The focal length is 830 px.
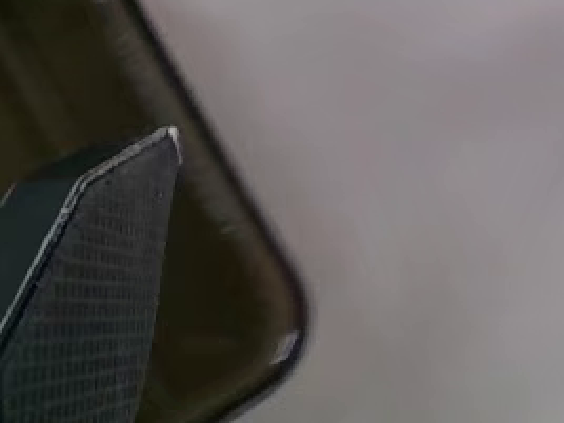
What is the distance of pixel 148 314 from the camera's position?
94 mm

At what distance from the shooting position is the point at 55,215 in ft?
0.241

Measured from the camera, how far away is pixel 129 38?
15.0cm

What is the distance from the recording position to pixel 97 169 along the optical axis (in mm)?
81

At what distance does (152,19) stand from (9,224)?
9.2 centimetres

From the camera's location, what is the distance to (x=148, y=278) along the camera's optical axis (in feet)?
0.312

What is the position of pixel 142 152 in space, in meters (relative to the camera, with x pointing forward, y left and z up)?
(0.094, 0.015, 0.007)

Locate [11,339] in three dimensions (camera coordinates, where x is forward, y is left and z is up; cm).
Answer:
(6.4, 2.0, -0.9)

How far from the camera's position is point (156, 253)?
9.8 cm

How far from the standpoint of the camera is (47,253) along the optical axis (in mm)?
70

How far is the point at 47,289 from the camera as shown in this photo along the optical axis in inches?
2.70

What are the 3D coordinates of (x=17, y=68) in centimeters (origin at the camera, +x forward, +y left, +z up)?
(14.8, 4.7, 2.6)

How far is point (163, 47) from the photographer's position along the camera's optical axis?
15.4 centimetres
